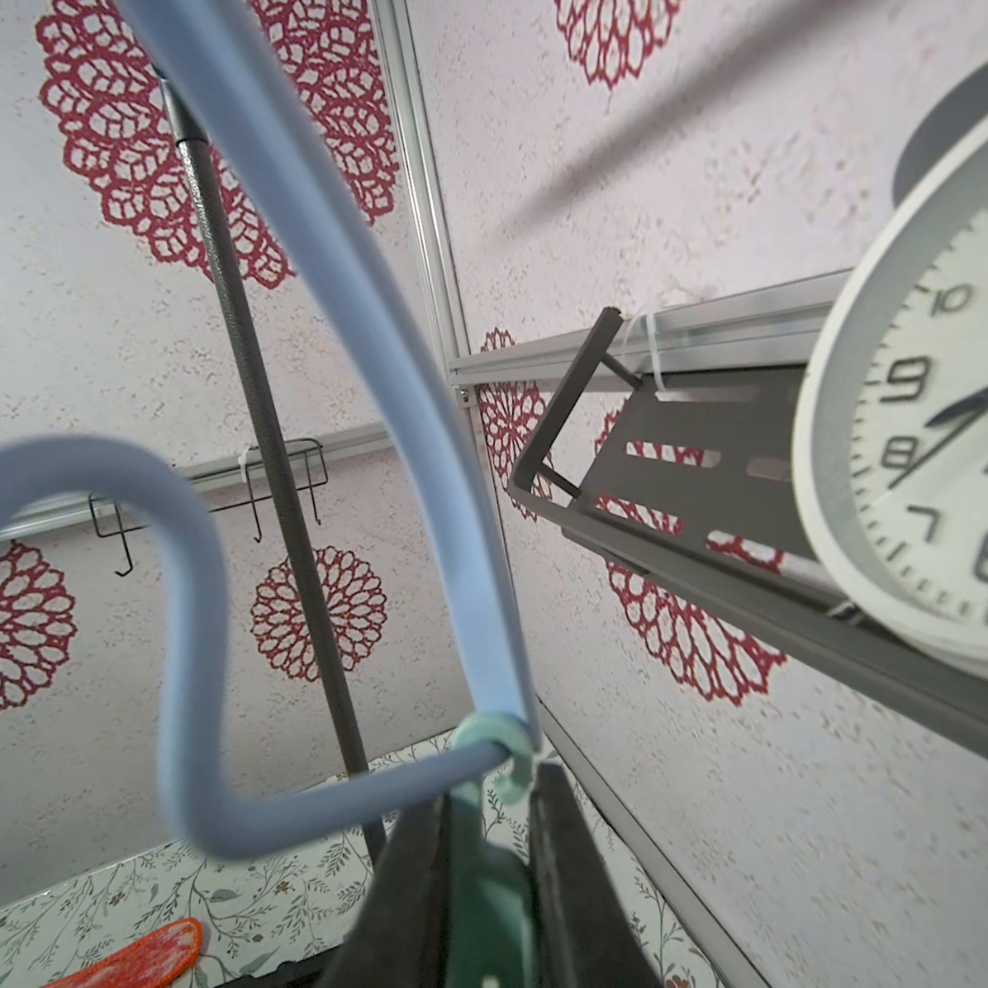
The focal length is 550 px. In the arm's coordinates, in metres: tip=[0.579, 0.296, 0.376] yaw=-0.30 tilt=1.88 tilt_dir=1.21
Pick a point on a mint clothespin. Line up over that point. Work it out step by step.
Mint clothespin: pixel (487, 893)
Where the gripper would land: (492, 798)
Gap right in the picture ≈ 0.001 m
Gap up in the picture ≈ -0.027 m
Picture right, in the arm's axes = (cos(yaw), sin(yaw)) = (cos(-0.30), sin(-0.30)) = (0.955, -0.296)
Picture up, in the arm's axes = (-sin(yaw), cos(yaw)) = (0.296, 0.955)
Move = gap right × picture right + gap up × picture up = 0.001 × (0.955, -0.296) + (-0.027) × (0.296, 0.955) = (-0.007, -0.026) m
Target = tip + move = (0.579, 0.296) + (-0.007, -0.026) = (0.572, 0.270) m
Length of the move = √((-0.007)² + (-0.026)²) = 0.027 m
Lined up to begin with (within 0.02 m)? 0.027 ≥ 0.02, so no
